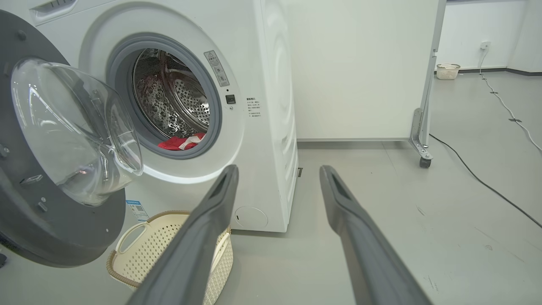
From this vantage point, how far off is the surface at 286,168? 0.685 m.
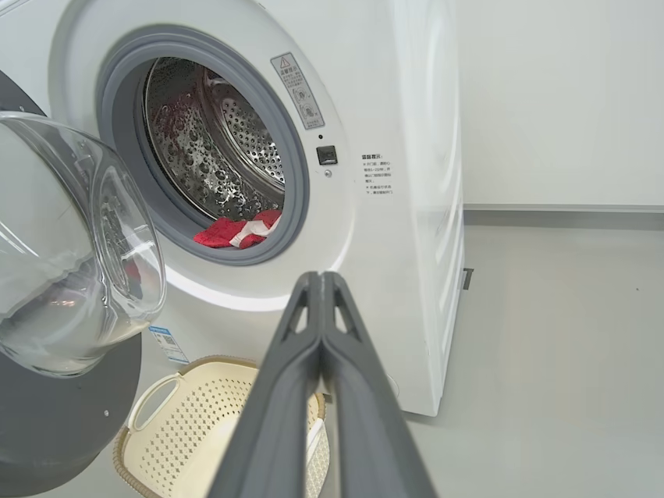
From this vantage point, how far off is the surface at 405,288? 0.473 m.
